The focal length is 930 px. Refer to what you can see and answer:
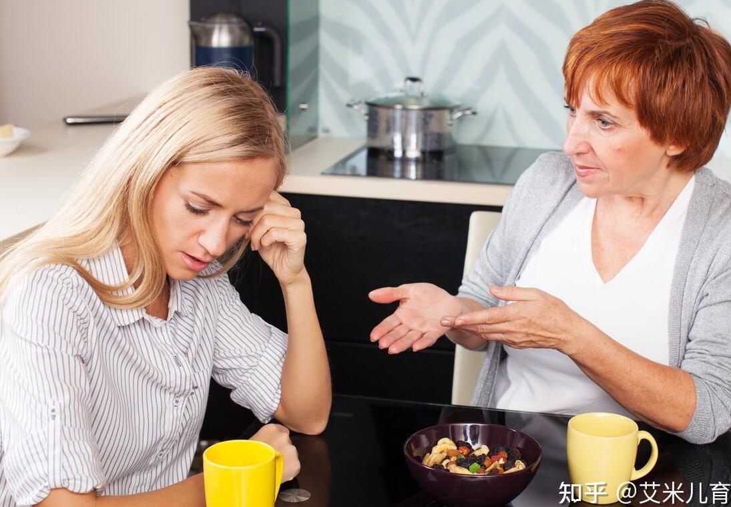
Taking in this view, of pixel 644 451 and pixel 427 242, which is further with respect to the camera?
pixel 427 242

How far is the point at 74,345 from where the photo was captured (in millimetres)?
1031

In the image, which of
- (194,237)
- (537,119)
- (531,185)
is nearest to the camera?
(194,237)

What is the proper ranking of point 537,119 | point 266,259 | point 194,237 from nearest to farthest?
point 194,237
point 266,259
point 537,119

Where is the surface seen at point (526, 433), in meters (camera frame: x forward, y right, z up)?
(1.22, 0.21, -0.24)

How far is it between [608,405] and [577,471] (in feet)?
1.53

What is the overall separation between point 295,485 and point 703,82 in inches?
34.5

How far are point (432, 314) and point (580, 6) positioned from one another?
147 cm

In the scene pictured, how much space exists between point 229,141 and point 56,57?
2041 mm

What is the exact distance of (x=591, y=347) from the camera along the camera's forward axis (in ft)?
4.20

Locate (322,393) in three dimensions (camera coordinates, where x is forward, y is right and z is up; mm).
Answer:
(1290, -59, -194)

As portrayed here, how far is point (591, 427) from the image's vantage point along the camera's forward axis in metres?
1.07

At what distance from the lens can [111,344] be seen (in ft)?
3.72

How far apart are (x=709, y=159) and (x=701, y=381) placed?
40 cm

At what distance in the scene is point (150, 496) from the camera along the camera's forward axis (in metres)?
0.99

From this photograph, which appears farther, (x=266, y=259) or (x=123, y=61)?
(x=123, y=61)

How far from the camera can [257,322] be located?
140 centimetres

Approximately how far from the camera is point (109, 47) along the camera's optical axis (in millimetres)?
2907

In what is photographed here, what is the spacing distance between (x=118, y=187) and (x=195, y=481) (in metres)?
0.36

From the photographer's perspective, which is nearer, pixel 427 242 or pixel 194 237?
pixel 194 237

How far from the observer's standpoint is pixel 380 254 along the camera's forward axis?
2.32 meters

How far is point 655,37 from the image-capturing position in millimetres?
1414

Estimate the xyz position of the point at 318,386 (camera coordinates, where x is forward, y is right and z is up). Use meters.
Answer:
(1.29, -0.07, -0.18)
